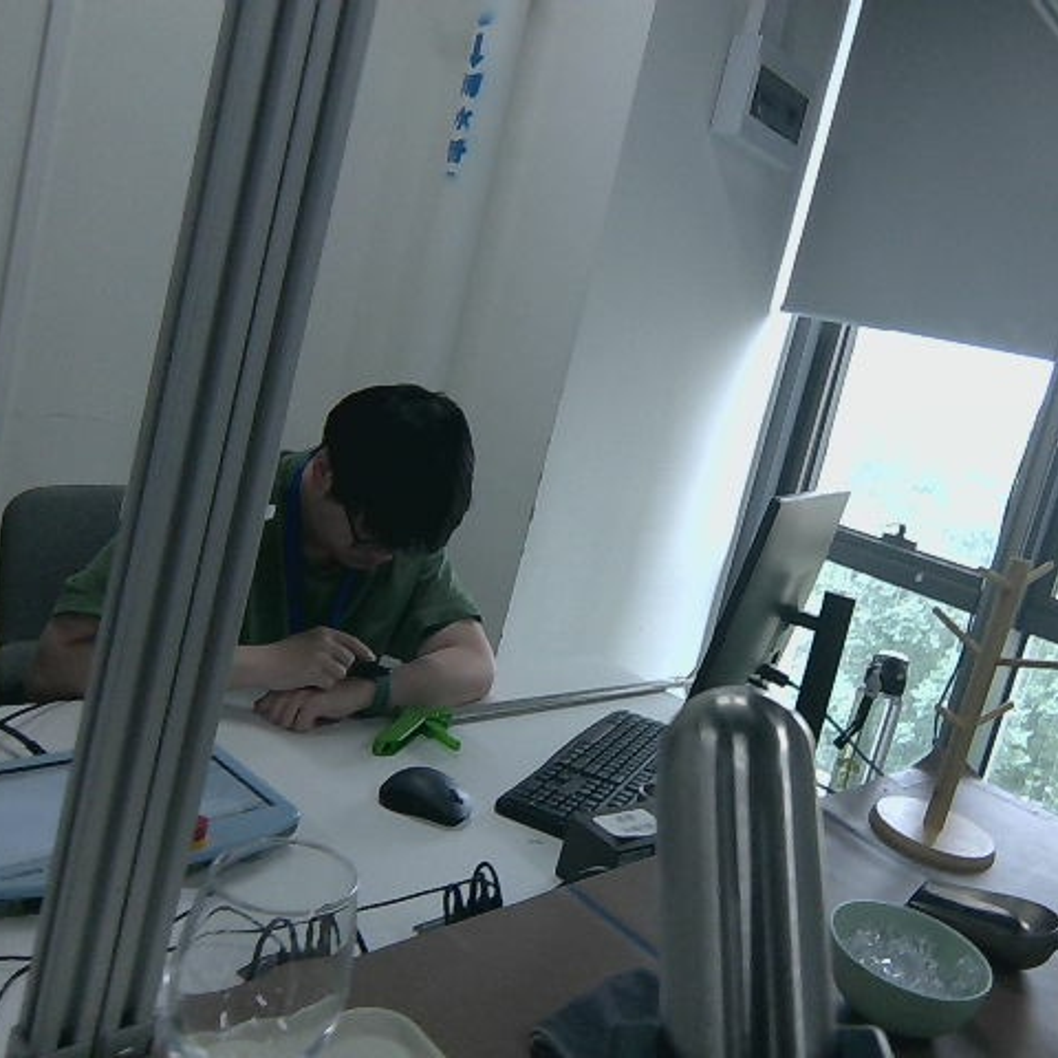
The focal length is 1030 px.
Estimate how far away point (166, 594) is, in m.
0.517
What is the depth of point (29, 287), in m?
2.129
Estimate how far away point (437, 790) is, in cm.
117.4
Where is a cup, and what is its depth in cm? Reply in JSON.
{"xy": [225, 1003], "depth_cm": 42.1}
